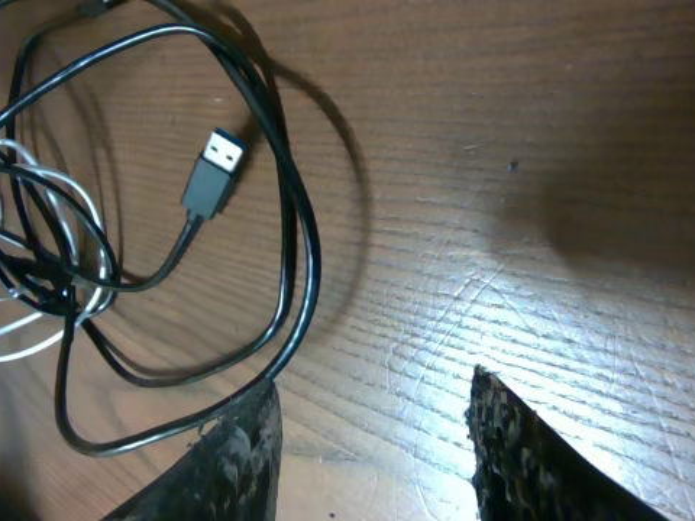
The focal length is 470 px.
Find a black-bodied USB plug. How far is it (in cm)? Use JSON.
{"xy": [212, 183], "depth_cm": 17.4}
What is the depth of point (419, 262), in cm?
14.7
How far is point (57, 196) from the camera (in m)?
0.23
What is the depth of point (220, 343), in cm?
20.5
